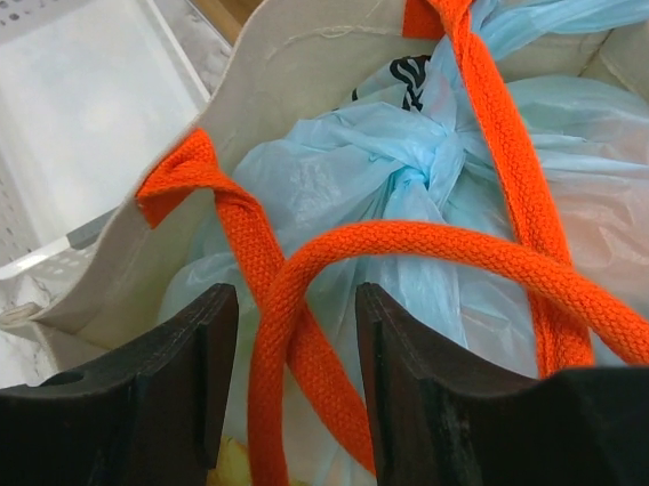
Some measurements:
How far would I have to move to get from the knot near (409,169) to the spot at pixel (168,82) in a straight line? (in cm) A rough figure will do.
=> 36 centimetres
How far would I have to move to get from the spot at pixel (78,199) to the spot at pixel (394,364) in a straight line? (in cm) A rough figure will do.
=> 41 centimetres
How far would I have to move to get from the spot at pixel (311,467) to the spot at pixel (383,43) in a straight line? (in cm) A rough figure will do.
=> 20 centimetres
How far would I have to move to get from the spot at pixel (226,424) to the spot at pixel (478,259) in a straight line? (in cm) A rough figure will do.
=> 13 centimetres
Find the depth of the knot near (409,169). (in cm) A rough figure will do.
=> 17 centimetres
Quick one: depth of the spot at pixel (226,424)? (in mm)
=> 188 millimetres
